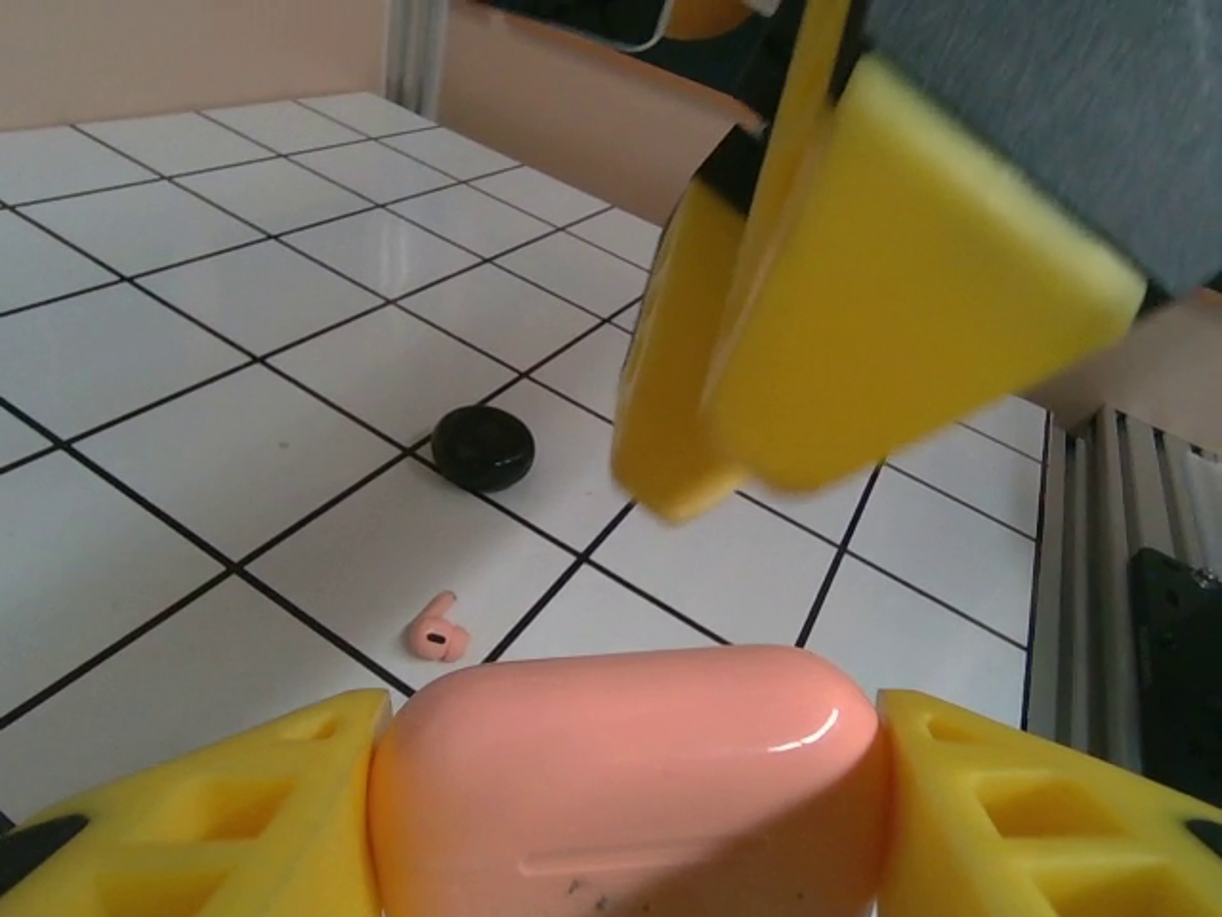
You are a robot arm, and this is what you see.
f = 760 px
The physical width of the small black rounded earbud comes out to 49 mm.
The distance separating the pink charging case near (x=632, y=784) and the small black rounded earbud near (x=482, y=444) is roughly 286 mm.
Comparing the pink charging case and the small black rounded earbud, the more distant object is the small black rounded earbud.
